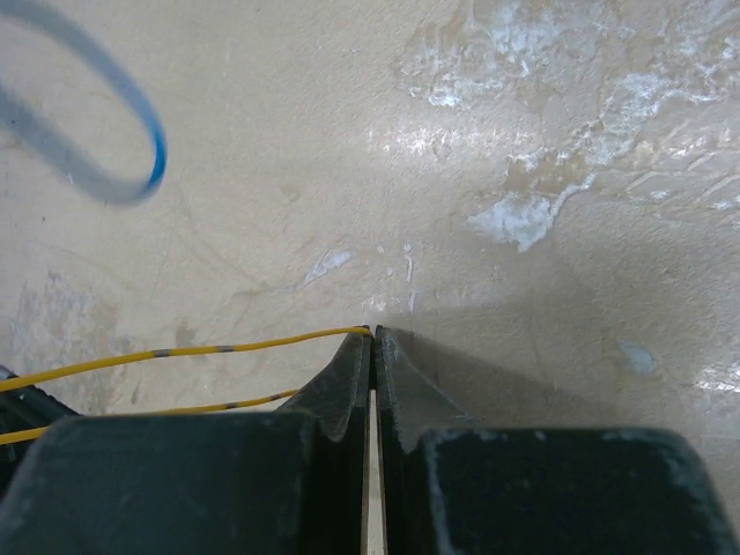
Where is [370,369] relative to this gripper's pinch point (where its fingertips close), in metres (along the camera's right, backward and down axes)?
(-0.001, 0.037, 0.003)

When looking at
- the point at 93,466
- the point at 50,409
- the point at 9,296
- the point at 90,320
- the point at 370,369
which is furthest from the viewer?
the point at 9,296

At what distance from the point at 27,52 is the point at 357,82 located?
0.838 feet

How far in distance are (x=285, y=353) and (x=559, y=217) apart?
11.3 cm

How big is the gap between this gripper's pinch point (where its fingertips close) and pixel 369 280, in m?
0.021

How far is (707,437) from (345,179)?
12.7 centimetres

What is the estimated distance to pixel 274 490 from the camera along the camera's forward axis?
0.031 m

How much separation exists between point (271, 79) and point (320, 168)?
4.3cm

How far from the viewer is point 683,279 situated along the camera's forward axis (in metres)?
0.108

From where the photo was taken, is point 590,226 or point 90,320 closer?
point 590,226

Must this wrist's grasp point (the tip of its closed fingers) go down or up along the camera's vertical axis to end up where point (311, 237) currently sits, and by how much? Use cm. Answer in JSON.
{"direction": "up", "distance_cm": 3.5}

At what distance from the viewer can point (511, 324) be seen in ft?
0.431

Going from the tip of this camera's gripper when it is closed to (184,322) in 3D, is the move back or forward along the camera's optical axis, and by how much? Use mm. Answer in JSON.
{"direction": "forward", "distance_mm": 65}

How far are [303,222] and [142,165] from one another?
0.108 metres

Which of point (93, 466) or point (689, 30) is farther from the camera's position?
point (689, 30)

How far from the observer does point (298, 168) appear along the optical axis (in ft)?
0.555

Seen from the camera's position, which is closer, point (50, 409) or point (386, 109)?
point (386, 109)

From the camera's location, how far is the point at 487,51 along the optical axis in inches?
5.06

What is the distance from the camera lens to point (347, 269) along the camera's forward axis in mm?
161

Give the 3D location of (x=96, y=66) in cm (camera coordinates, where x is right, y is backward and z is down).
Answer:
(-14.9, -23.7, -11.5)

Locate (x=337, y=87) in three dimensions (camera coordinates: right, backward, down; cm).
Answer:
(-1.5, -15.7, -6.8)

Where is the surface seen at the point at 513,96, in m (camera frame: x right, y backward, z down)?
(0.037, -0.126, -0.052)

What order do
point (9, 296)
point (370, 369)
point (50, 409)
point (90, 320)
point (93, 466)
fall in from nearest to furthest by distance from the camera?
point (93, 466), point (370, 369), point (90, 320), point (50, 409), point (9, 296)

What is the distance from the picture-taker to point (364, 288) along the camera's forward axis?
6.21 inches

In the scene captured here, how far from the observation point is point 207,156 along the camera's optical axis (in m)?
0.196

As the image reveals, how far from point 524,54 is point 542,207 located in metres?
0.042

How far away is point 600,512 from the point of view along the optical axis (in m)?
0.029
